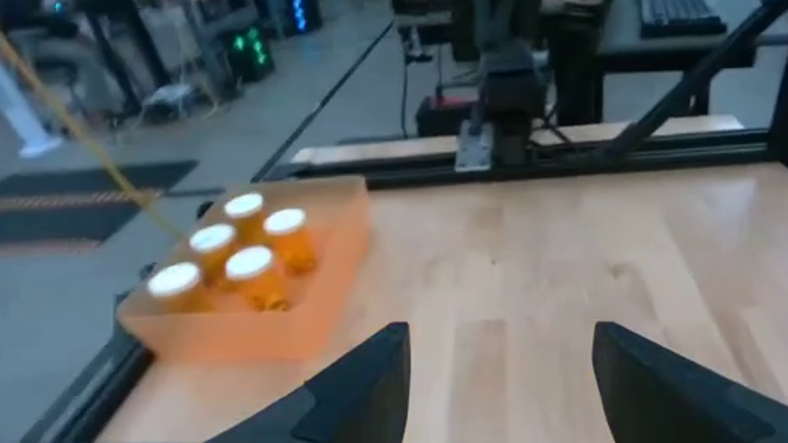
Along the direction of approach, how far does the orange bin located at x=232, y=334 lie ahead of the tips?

0.291 m

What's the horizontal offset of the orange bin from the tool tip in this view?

left: 0.215 m

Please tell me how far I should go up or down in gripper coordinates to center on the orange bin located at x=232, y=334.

down: 0.156 m

